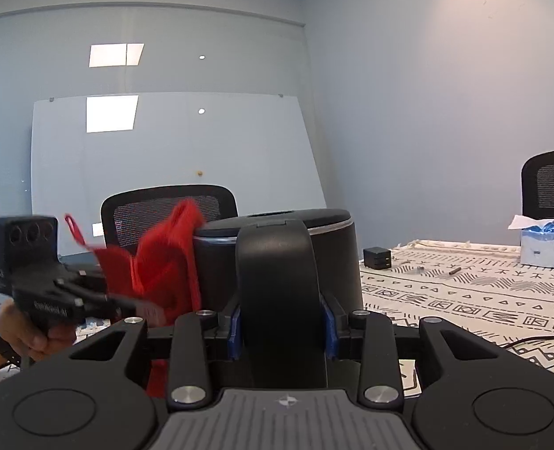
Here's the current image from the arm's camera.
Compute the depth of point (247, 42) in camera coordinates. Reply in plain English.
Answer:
Relative to the camera, point (247, 42) sits at a depth of 221 cm.
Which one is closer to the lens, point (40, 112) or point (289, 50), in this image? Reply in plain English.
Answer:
Of point (289, 50) and point (40, 112), the one nearer the lens is point (40, 112).
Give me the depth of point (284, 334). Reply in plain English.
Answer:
Looking through the camera, point (284, 334) is about 10 cm away.
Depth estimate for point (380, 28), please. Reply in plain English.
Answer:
In camera coordinates, point (380, 28) has a depth of 182 cm.
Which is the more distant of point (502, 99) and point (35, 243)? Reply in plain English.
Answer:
For point (502, 99) versus point (35, 243), the deeper object is point (502, 99).
